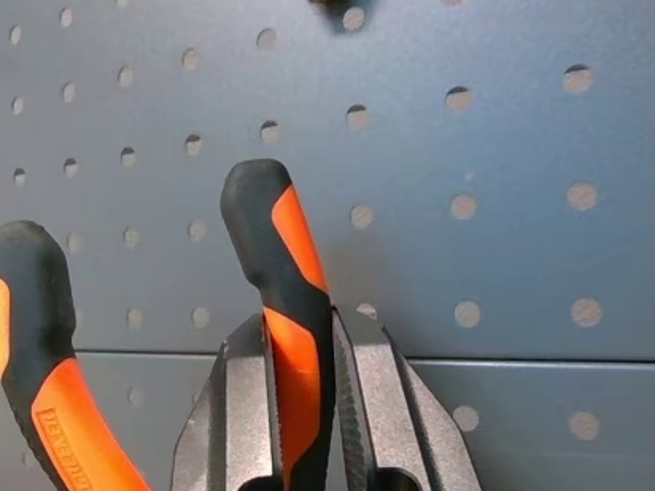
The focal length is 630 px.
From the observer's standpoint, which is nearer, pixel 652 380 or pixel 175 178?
pixel 652 380

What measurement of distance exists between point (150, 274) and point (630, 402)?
0.487 ft

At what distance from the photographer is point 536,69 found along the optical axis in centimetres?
17.7

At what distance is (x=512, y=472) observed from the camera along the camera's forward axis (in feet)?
0.53

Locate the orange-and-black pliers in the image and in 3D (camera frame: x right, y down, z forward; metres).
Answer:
(61, 409), at (-0.046, 0.029, 0.103)

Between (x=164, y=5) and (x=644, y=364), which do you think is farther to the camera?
(x=164, y=5)

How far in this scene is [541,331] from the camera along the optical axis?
0.17 m

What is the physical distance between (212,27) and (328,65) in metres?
0.05

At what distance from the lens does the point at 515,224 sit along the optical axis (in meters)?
0.17

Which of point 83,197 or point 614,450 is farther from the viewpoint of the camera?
point 83,197

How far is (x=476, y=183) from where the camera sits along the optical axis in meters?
0.18

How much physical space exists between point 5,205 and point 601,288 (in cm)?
21.7

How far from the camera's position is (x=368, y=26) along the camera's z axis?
7.67 inches

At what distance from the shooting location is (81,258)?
22.6 cm

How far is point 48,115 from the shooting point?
23.8 centimetres

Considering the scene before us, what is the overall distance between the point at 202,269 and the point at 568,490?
12.3 cm

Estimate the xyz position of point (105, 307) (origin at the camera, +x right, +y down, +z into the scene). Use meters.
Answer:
(-0.080, 0.022, 0.219)

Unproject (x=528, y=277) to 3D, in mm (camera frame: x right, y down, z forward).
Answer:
(52, 9, 169)
